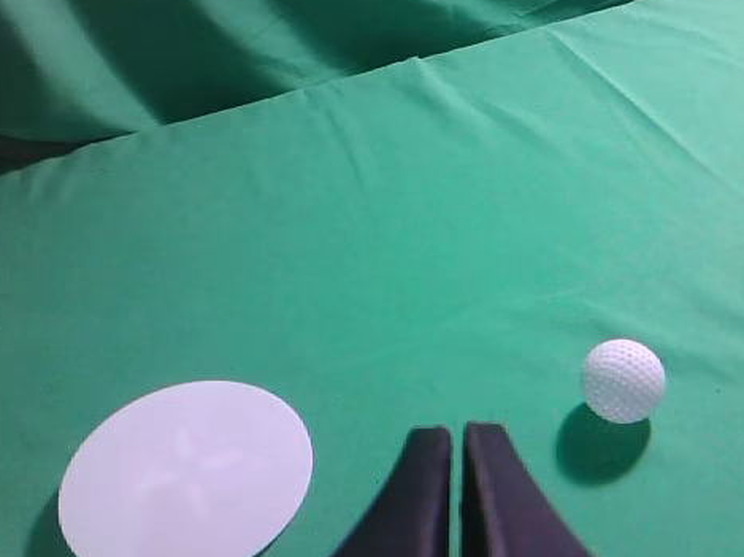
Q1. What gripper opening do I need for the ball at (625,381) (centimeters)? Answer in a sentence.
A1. To fit around the ball at (625,381), the fingers should spread 3.7 cm.

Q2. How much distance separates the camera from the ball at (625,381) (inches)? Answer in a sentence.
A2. Along the camera's viewing axis, the ball at (625,381) is 14.2 in out.

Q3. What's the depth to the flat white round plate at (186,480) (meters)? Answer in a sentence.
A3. The distance from the camera to the flat white round plate at (186,480) is 0.387 m.

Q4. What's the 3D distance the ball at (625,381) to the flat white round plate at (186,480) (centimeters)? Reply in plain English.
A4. Straight-line distance, the ball at (625,381) to the flat white round plate at (186,480): 21.9 cm.

